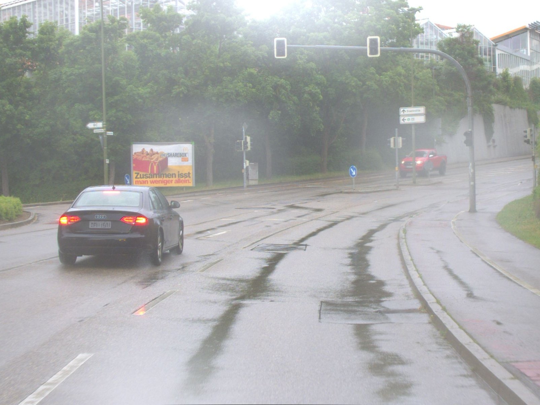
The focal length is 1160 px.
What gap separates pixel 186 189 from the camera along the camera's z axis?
226 feet

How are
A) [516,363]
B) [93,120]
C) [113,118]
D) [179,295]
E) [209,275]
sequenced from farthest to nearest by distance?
[93,120] → [113,118] → [209,275] → [179,295] → [516,363]

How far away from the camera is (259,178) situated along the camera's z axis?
7260cm

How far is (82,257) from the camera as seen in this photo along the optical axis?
64.1ft

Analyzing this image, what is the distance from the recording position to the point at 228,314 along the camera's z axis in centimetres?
1354

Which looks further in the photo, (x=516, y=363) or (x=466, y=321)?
(x=466, y=321)

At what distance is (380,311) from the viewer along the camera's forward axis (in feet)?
45.4

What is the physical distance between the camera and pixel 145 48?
6825cm

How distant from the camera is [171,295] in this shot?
15460mm

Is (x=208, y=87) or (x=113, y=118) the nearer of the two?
(x=113, y=118)

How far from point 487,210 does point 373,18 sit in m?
40.5

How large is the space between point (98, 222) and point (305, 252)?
5.70 meters

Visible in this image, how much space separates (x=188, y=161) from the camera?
69243mm

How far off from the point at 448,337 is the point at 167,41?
2437 inches

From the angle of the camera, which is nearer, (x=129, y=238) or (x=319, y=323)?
(x=319, y=323)

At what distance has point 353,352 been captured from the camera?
416 inches

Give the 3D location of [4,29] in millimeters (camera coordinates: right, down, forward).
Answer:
(-15661, -10133, 67973)

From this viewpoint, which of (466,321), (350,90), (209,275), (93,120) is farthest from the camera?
(350,90)

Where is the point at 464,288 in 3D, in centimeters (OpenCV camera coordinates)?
(262, 115, 1562)

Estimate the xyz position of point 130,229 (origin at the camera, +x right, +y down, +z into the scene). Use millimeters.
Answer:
(-2302, 444, 19015)

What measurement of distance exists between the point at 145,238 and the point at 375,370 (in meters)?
9.96

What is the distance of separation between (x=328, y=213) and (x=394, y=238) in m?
13.1

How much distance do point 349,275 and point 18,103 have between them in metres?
49.9
